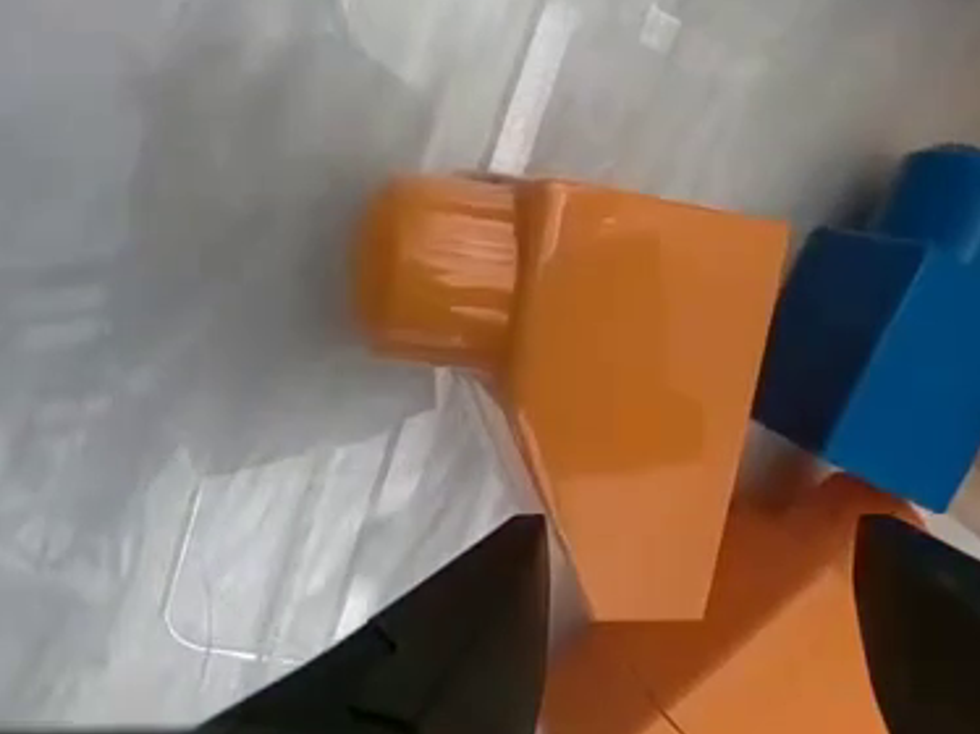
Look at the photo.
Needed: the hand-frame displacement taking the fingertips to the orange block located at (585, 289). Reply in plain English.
0.014 m left, 0.034 m up and 0.005 m forward from the fingertips.
